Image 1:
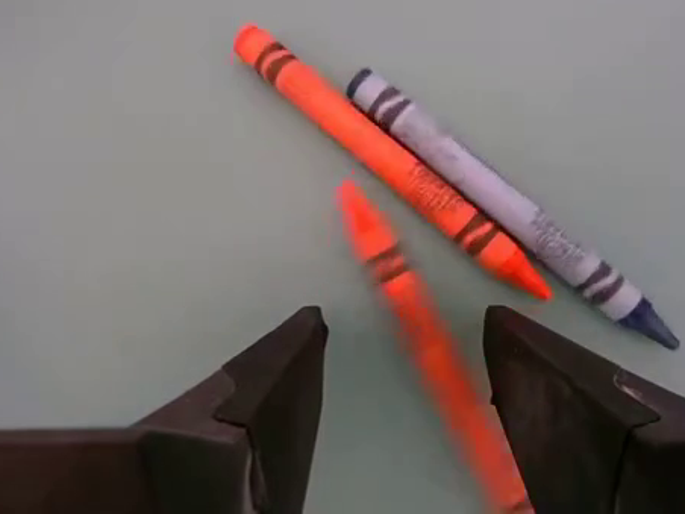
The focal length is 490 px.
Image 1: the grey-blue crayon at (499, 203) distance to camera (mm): 101
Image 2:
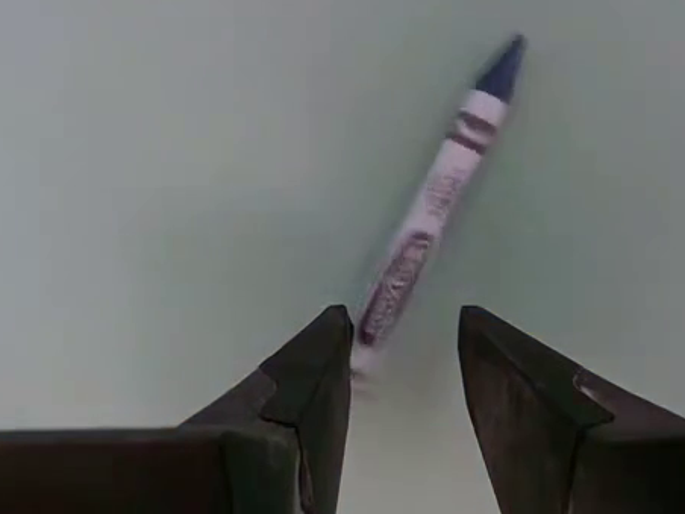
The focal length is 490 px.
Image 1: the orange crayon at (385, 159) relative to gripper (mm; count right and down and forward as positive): [-4, -37, +8]
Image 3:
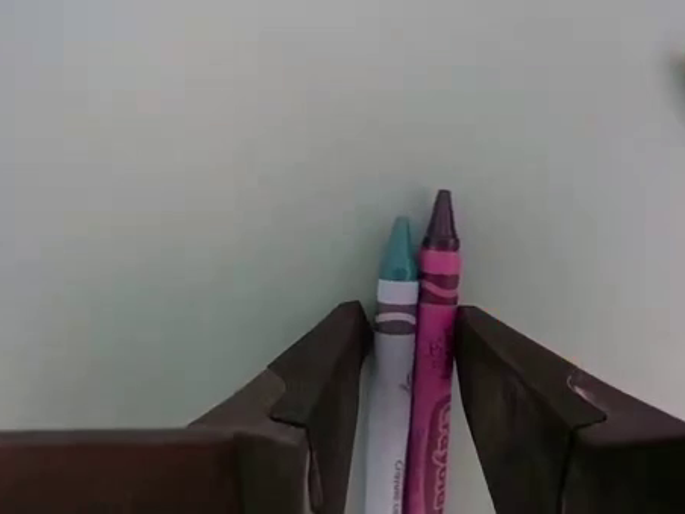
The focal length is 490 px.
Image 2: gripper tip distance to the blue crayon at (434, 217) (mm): 27
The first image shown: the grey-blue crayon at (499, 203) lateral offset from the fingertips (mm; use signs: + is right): +19
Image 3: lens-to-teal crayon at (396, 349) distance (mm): 100
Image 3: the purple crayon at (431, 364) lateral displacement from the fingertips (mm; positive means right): +5
